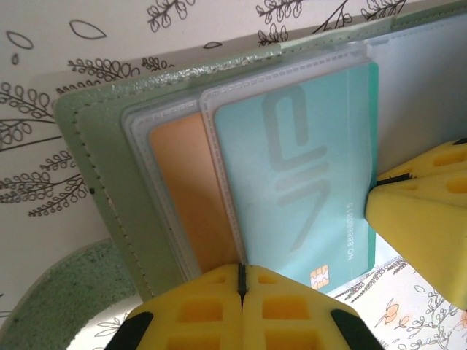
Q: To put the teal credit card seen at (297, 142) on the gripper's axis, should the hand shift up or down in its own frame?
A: Up
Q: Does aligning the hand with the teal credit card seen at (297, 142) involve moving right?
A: Yes
